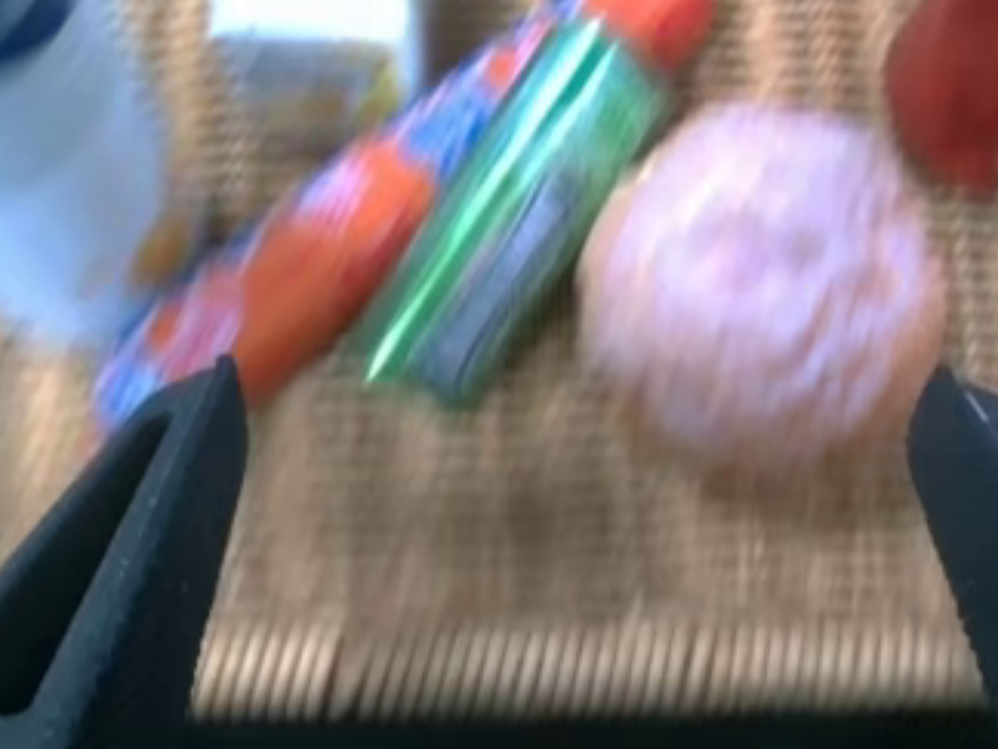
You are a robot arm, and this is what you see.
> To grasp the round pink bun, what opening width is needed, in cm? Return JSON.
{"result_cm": 6.9}
